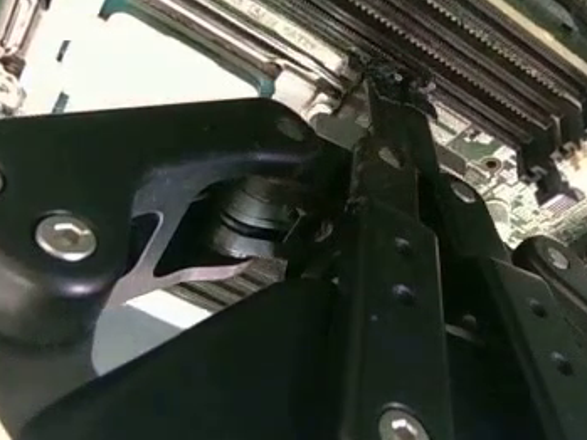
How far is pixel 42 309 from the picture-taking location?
0.227 feet

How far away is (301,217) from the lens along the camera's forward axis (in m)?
0.113

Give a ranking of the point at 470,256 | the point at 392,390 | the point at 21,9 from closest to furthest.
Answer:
the point at 392,390 < the point at 470,256 < the point at 21,9

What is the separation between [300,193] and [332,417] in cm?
5.1

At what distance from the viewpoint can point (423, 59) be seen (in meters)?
0.145

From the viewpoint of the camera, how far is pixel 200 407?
67 mm

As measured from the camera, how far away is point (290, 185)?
0.360 feet

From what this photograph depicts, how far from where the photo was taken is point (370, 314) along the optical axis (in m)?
0.077

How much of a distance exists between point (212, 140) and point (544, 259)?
0.196 feet

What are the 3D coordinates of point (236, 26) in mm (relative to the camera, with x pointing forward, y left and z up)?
(148, 13, 44)

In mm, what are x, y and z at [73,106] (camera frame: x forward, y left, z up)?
(170, 55, 29)

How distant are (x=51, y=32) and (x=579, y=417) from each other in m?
0.135

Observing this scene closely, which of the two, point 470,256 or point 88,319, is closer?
point 88,319

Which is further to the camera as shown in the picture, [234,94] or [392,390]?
[234,94]

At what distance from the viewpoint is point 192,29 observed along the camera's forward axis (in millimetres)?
148

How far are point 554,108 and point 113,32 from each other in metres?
0.101

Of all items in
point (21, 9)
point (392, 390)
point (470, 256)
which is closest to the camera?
point (392, 390)

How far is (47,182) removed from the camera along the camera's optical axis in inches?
3.05

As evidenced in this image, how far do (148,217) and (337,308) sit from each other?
0.099 feet

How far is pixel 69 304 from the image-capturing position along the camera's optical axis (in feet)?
0.229

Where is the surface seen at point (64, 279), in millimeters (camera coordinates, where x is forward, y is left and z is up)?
(69, 23, -6)

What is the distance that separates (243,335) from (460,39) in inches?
3.54

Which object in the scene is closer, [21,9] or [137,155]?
[137,155]
